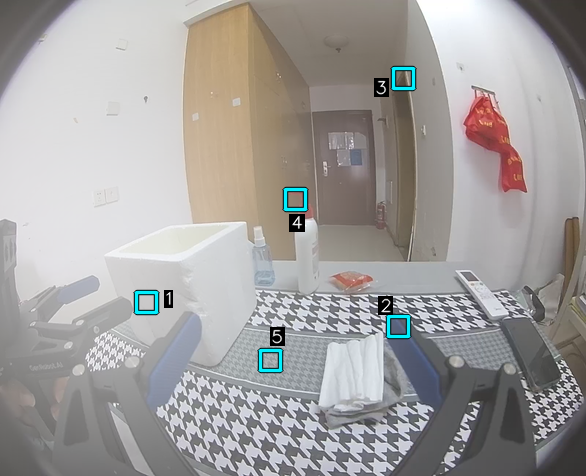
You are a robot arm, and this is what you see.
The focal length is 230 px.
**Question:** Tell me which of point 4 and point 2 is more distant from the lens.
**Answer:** point 4

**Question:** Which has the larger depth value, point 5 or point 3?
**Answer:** point 3

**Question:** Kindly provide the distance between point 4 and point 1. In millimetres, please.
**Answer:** 2377

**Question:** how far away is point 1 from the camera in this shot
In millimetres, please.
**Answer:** 248

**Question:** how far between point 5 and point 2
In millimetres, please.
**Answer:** 235

